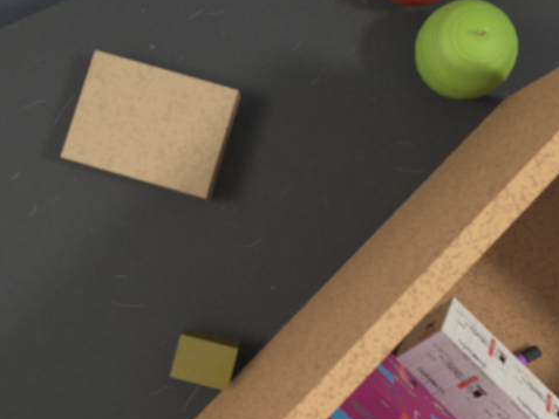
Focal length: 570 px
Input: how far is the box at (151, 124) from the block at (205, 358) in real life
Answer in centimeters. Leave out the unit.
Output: 18.6
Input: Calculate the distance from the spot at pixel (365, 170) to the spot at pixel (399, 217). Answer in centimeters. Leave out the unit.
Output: 5.8
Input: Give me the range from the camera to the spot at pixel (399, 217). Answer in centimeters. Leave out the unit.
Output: 44.0
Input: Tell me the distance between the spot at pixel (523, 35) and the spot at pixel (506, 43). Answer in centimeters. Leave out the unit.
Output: 8.4
